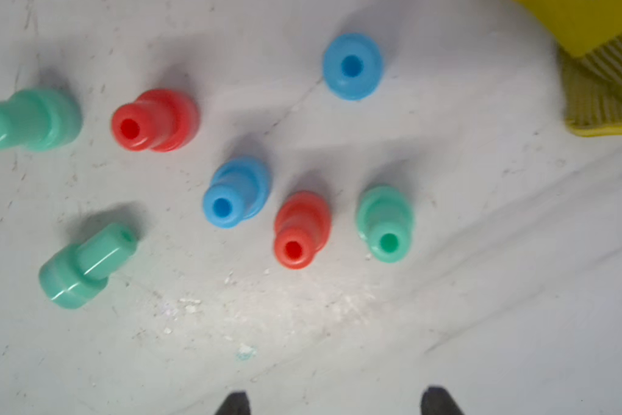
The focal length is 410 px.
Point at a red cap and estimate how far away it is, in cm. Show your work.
Pixel: (155, 124)
Endpoints: (111, 120), (199, 120)
Size in the image = 199 − 111 = 88 px
Physical size ≈ 3.7 cm
Distance from the camera = focal length × physical size ÷ size in the image = 410 × 3.7 ÷ 88 = 17.2 cm
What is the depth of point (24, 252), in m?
0.215
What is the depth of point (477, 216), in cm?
19.8
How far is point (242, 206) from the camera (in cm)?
16.2
